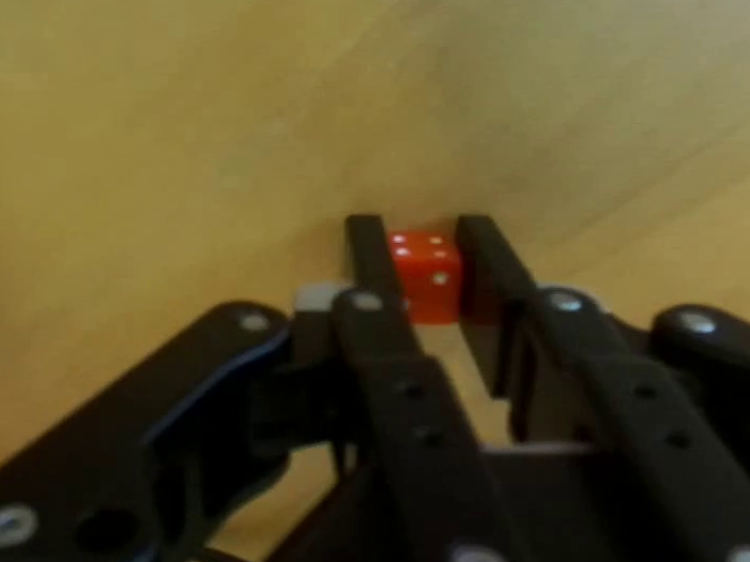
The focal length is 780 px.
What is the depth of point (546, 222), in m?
0.169
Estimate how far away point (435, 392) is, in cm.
9.6
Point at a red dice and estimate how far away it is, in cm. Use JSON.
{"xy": [425, 252], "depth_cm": 16.1}
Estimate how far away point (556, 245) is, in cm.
17.1
